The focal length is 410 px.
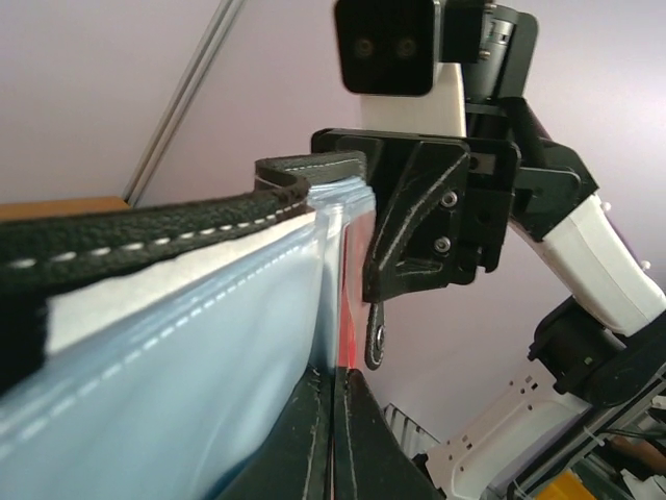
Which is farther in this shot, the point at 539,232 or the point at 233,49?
the point at 233,49

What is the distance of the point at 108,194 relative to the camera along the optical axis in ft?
2.819

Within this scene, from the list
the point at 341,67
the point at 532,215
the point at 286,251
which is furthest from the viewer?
the point at 532,215

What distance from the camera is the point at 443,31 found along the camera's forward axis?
0.528ft

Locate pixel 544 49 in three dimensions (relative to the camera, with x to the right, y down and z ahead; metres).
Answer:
(0.349, -0.321, 0.655)

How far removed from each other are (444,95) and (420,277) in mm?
84

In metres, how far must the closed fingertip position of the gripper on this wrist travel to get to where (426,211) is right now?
0.084

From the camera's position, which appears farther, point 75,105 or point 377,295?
point 75,105

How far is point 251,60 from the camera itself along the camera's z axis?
795 mm

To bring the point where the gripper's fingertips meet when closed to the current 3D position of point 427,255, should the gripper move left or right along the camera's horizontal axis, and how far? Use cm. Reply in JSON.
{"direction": "right", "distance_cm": 4.3}

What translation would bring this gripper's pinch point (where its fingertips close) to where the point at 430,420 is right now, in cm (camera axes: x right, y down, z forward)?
(20.7, 32.3, 74.1)

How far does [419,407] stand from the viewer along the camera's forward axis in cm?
83.6

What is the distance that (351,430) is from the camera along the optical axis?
6.5cm

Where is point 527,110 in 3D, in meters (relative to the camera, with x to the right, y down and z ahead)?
(0.126, -0.087, 0.259)

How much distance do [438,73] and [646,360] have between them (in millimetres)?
375

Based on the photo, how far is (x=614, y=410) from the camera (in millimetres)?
710

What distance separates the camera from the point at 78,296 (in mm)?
43

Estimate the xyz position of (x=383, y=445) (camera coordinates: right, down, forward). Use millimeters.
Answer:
(8, 30, 60)

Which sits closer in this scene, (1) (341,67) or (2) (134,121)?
(1) (341,67)

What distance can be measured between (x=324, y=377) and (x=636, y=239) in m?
0.784

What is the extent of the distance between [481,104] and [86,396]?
0.260m

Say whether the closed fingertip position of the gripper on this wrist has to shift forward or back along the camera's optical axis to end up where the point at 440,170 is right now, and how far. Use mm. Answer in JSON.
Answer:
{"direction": "forward", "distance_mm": 67}

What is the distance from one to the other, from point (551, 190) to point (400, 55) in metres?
0.159

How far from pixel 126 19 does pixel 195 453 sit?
0.745 meters

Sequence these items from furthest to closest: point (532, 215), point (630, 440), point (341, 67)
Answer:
point (630, 440), point (532, 215), point (341, 67)

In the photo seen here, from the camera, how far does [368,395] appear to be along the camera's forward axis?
78 millimetres

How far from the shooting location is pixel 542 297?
2.406ft
